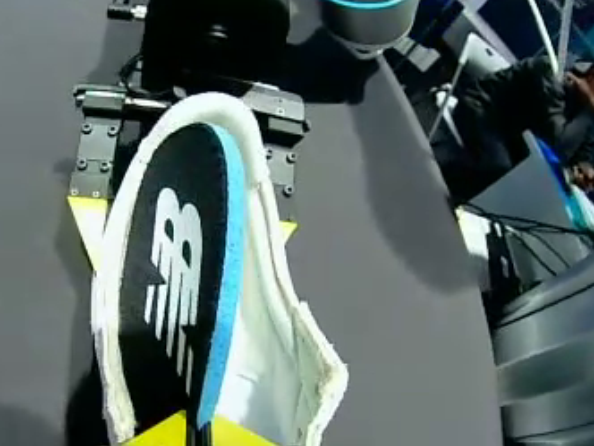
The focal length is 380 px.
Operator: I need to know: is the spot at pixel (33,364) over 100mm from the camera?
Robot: Yes
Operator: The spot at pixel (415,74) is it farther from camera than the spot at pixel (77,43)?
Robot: Yes
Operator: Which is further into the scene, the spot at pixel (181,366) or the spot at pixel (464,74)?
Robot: spot at pixel (464,74)
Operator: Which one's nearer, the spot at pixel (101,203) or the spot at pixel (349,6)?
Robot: spot at pixel (101,203)
